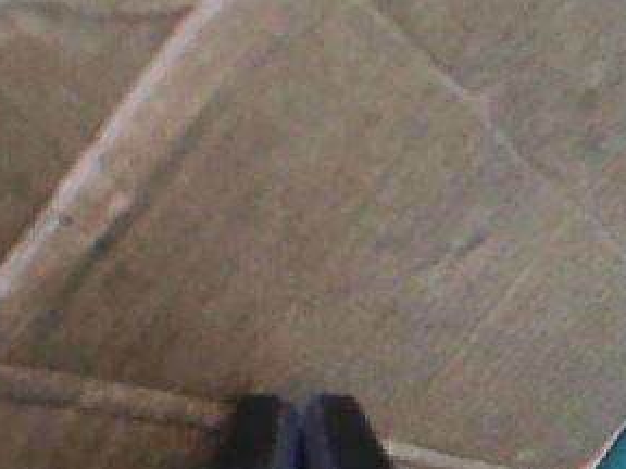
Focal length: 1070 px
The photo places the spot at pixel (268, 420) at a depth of 11 cm.
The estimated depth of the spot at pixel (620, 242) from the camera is 17 cm.
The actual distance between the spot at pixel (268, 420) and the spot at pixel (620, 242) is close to 8 cm.
